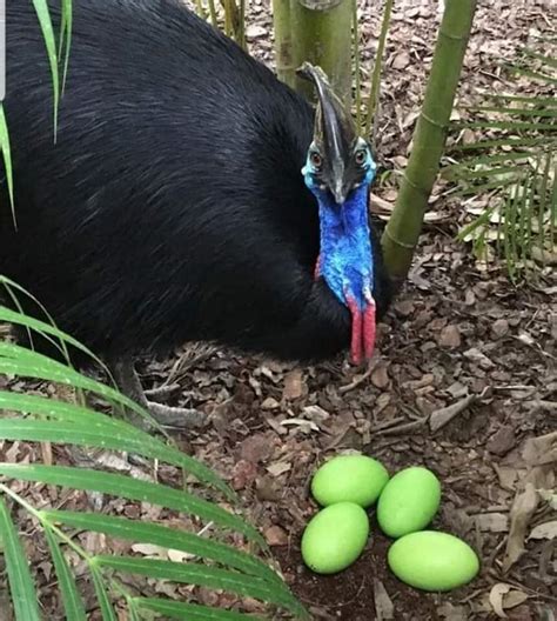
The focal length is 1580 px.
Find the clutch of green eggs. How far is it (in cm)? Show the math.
Pixel: (393, 519)
Edges: (313, 488), (477, 568)
Size in the image = sqrt((477 - 313)**2 + (568 - 488)**2) = 182 px
Physical size ~ 27.6 cm
Distance from the camera = focal length * physical size / size in the image = 1580 * 27.6 / 182 = 239.6 cm
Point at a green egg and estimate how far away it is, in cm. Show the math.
Pixel: (433, 561)
Edges: (388, 555), (478, 566)
Size in the image = sqrt((478 - 388)**2 + (566 - 555)**2) = 91 px
Physical size ~ 13.5 cm
Distance from the camera = focal length * physical size / size in the image = 1580 * 13.5 / 91 = 234.4 cm
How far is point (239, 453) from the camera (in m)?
2.683
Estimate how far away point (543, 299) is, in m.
2.885
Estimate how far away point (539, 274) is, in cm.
291.8
